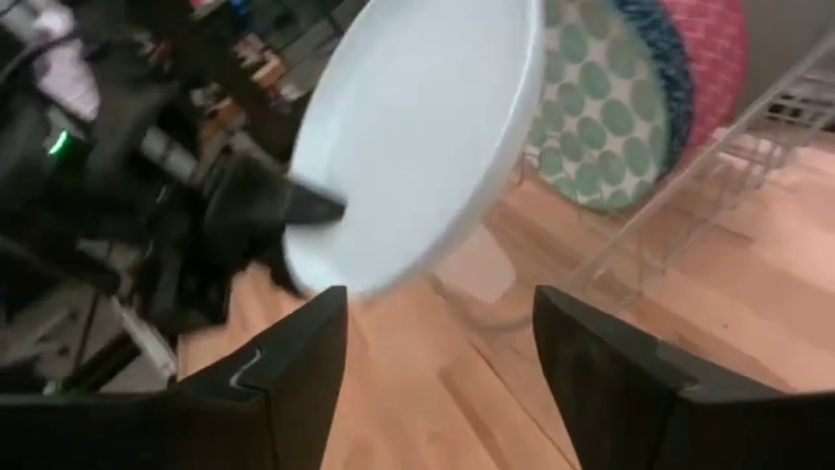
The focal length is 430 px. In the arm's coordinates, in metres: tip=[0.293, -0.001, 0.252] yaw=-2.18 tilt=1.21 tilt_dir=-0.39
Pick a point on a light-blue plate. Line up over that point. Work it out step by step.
Light-blue plate: pixel (418, 144)
Where the gripper would land: below the image
Error right in the image ~ -0.026 m
Error up in the image ~ 0.130 m
Image right, in the arm's axes = (cos(yaw), sin(yaw)) = (cos(-2.18), sin(-2.18)) = (-0.572, -0.820)
Image up, in the arm's axes = (-sin(yaw), cos(yaw)) = (0.820, -0.572)
Move = error right * image right + error up * image up = -0.026 * (-0.572, -0.820) + 0.130 * (0.820, -0.572) = (0.121, -0.053) m
Goal = tip + move = (0.293, -0.001) + (0.121, -0.053) = (0.414, -0.054) m
Distance to move = sqrt(0.121**2 + (-0.053)**2) = 0.132 m
Lined up before moving (within 0.02 m)? 0.132 >= 0.02, so no
